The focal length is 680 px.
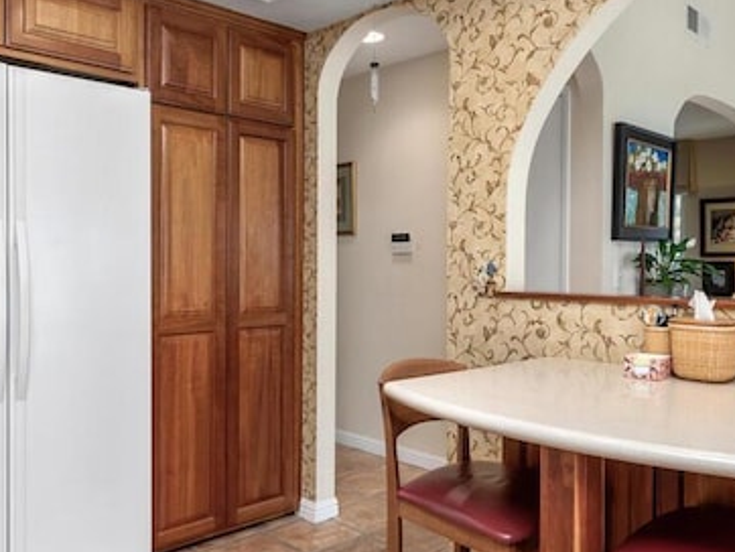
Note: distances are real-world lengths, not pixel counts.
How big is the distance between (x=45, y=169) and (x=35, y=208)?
0.47ft

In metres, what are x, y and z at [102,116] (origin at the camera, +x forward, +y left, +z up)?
(2.53, 0.99, 0.60)

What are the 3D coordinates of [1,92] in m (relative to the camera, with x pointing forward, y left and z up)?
(2.27, 1.23, 0.62)

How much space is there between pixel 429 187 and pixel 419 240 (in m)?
0.33

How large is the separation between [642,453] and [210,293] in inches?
84.9

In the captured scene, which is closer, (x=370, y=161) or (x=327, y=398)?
(x=327, y=398)

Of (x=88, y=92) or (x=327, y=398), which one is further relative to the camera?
(x=327, y=398)

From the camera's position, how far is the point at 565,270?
11.6 ft

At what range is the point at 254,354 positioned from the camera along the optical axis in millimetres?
3183

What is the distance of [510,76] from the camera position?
2534mm

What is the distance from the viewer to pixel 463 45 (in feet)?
8.90

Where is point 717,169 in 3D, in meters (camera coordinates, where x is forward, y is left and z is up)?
(7.41, -3.79, 1.15)

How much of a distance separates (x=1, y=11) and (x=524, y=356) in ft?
7.30

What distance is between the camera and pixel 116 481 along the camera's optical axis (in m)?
2.58

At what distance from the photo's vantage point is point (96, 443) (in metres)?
2.53

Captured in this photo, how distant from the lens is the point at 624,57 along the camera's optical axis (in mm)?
3501

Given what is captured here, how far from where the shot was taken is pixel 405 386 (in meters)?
1.75

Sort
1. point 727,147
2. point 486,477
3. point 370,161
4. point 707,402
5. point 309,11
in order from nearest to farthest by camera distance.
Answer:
point 707,402
point 486,477
point 309,11
point 370,161
point 727,147

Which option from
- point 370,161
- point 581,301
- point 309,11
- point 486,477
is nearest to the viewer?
point 486,477

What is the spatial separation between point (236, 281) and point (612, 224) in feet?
6.18

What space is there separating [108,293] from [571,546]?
1.86 m

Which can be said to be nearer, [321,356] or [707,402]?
[707,402]

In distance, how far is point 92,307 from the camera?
2511 mm
